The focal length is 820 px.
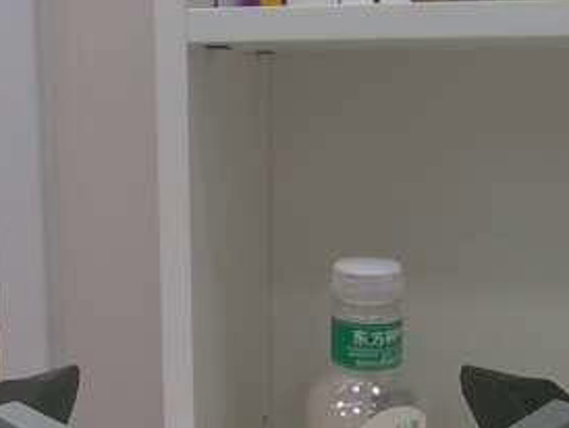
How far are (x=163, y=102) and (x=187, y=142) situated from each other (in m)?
0.025

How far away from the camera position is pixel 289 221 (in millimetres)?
685

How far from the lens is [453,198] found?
66.0cm

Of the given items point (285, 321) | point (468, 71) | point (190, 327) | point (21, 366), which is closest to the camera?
point (190, 327)

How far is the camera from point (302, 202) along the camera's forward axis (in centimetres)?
68.1

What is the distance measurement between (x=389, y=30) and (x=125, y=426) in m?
0.494

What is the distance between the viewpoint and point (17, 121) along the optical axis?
28.31 inches

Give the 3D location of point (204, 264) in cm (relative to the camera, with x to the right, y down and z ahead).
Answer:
(-4.8, 2.9, 48.1)

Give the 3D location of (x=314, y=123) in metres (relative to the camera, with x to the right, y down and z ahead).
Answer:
(0.023, -0.074, 0.668)

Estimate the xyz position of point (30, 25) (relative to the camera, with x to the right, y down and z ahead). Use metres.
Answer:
(-0.225, -0.166, 0.702)

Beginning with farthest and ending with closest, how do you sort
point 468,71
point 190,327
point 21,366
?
point 21,366 → point 468,71 → point 190,327

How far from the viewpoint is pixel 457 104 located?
647mm

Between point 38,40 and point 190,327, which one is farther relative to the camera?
point 38,40

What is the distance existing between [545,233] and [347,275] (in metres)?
0.256

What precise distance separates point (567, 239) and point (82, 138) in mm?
416

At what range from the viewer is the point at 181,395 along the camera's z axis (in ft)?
1.528

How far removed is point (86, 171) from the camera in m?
0.724

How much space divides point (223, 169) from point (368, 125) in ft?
0.596

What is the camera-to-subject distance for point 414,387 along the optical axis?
2.260ft

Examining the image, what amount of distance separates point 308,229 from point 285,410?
16.0 cm

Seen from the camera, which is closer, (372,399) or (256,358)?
(372,399)

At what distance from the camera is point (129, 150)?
2.340 ft

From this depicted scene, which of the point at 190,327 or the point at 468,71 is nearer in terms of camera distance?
the point at 190,327
